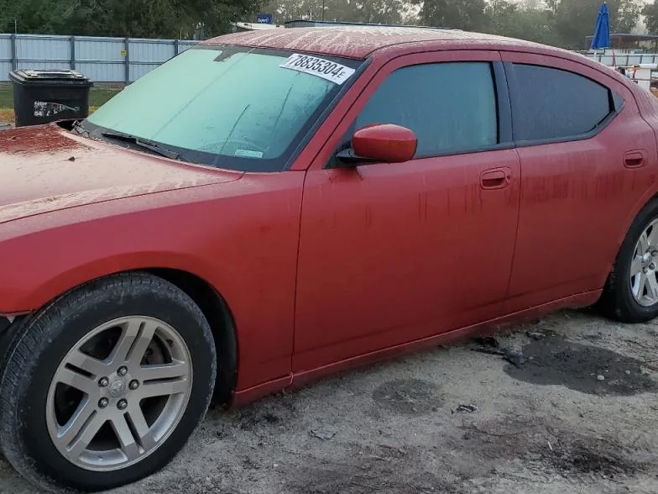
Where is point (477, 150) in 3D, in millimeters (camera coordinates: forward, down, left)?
(3869, -432, -663)

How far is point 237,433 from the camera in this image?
3.35 meters

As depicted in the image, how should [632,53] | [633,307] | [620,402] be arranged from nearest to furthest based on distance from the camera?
[620,402] < [633,307] < [632,53]

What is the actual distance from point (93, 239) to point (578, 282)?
2.83 meters

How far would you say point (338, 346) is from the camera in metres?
3.45

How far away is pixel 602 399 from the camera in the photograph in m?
3.98

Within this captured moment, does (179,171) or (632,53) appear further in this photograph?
(632,53)

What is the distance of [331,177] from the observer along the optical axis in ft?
10.7

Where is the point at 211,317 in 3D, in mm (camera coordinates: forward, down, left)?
(3073, 261, 434)

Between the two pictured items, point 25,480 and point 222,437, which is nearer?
point 25,480

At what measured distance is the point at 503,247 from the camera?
13.0 ft

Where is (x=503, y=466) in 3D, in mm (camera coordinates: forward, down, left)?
(3263, 837, -660)

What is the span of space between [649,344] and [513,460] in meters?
1.79

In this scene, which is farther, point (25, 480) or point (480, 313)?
point (480, 313)

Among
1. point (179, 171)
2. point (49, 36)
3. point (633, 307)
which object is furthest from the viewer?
point (49, 36)

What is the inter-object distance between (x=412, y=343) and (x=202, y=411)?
3.71ft

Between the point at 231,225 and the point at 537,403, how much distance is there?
1.76 m

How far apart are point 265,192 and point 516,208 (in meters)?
1.42

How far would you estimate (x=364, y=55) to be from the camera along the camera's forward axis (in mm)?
3566

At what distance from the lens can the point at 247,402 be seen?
3.22m

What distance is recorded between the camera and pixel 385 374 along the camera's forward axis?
13.3ft

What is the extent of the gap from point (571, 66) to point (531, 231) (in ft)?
3.22

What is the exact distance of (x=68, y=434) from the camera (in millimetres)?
2682
